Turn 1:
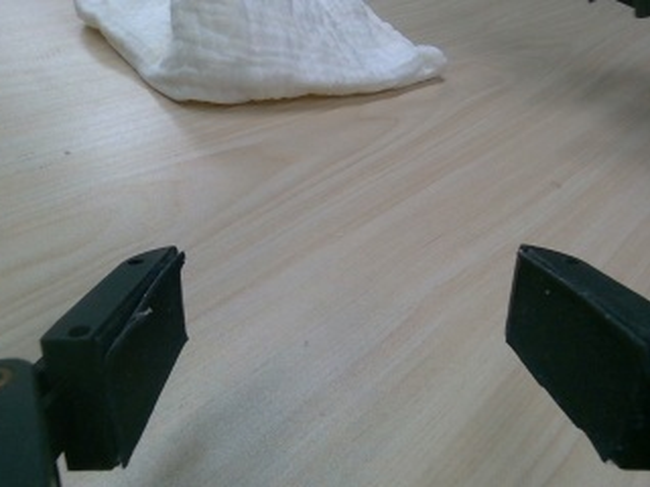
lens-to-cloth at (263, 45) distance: 0.221 m
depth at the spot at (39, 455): 0.046 m
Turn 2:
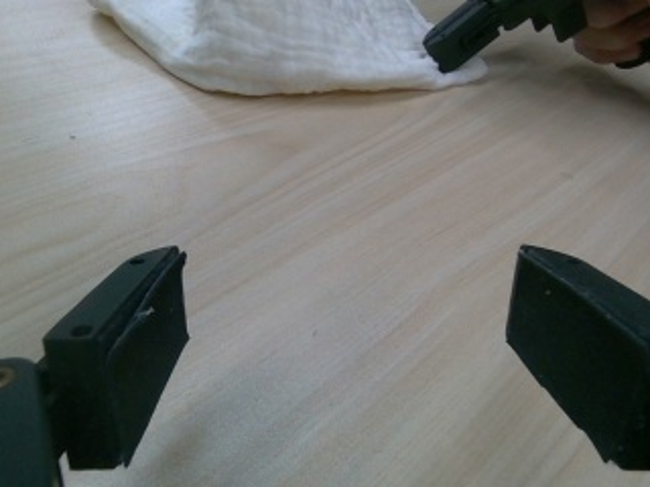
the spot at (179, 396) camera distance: 0.128 m
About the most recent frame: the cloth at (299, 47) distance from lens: 0.225 m
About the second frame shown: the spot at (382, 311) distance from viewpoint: 0.162 m
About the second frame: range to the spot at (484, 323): 0.168 m
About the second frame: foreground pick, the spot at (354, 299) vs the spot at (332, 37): the spot at (354, 299)
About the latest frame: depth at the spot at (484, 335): 0.164 m
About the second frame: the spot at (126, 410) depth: 0.067 m
